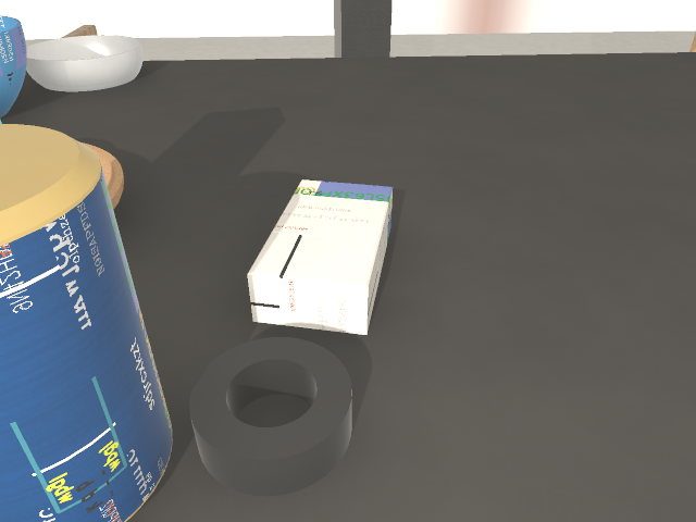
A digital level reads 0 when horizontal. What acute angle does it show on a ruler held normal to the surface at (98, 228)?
0°
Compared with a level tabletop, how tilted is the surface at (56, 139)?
0°
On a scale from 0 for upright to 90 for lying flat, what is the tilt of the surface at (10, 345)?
0°
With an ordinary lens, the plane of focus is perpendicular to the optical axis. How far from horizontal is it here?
56°
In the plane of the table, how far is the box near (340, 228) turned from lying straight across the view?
80°
